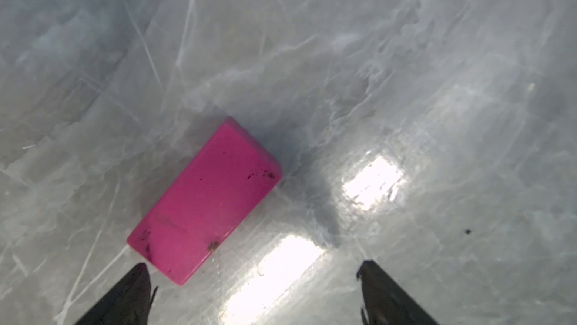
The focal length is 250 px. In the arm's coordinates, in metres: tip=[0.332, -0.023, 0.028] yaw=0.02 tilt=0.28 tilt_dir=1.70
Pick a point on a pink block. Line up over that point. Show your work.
Pink block: pixel (232, 173)
Going straight down, the gripper lands at: (259, 247)
Error right in the image ≈ -0.010 m
Error up in the image ≈ 0.037 m
Image right, in the arm's axes = (cos(yaw), sin(yaw)) = (cos(0.02), sin(0.02)) = (1.000, 0.020)
Image up, in the arm's axes = (-sin(yaw), cos(yaw)) = (-0.020, 1.000)
Move = error right · image right + error up · image up = -0.010 · (1.000, 0.020) + 0.037 · (-0.020, 1.000) = (-0.011, 0.037) m
Goal = tip + move = (0.332, -0.023) + (-0.011, 0.037) = (0.321, 0.014) m
Length of the move = √((-0.011)² + 0.037²) = 0.039 m
Already lined up (within 0.02 m)? 0.039 ≥ 0.02, so no
